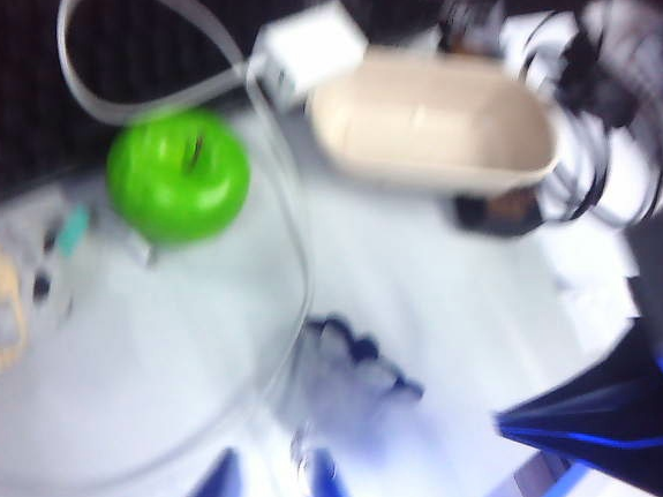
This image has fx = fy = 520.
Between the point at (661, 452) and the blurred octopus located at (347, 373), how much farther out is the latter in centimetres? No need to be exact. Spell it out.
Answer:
fourteen centimetres
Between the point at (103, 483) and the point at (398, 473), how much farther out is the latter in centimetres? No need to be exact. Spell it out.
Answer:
eight centimetres
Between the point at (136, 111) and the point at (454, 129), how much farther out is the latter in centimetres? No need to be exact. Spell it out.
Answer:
fifteen centimetres
